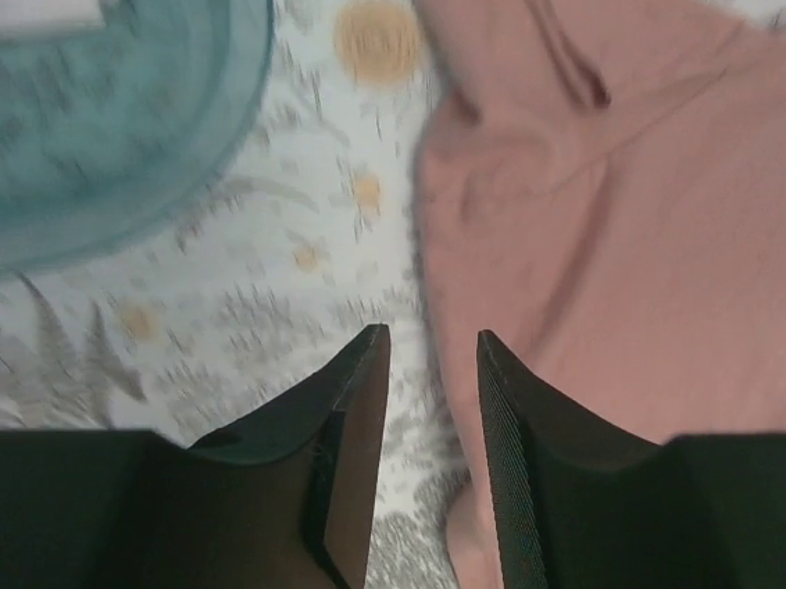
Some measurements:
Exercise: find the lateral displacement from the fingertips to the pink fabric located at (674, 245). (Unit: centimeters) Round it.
Probably 14 centimeters to the right.
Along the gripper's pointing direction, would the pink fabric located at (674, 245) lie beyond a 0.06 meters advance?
Yes.
